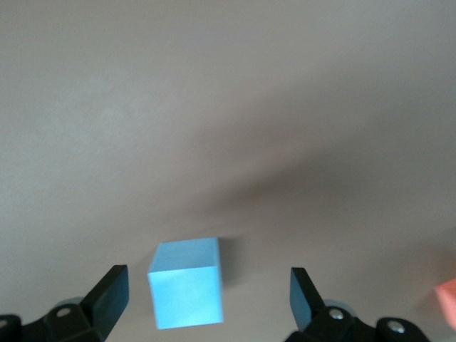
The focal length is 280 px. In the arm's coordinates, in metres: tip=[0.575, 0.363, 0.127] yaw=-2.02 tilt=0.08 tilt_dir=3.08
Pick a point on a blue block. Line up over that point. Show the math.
Blue block: at (184, 274)
Going straight down, the gripper lands at: (214, 204)
Gap right in the picture ≈ -0.027 m
Gap up in the picture ≈ -0.042 m
Picture right, in the arm's axes = (cos(yaw), sin(yaw)) = (cos(-2.02), sin(-2.02)) = (-0.434, -0.901)
Picture up, in the arm's axes = (-sin(yaw), cos(yaw)) = (0.901, -0.434)
Move = gap right × picture right + gap up × picture up = -0.027 × (-0.434, -0.901) + (-0.042) × (0.901, -0.434) = (-0.026, 0.043) m
Goal = tip + move = (0.575, 0.363) + (-0.026, 0.043) = (0.549, 0.406) m
Length of the move = √((-0.026)² + 0.043²) = 0.050 m
Lined up before moving (within 0.02 m)? 0.050 ≥ 0.02, so no
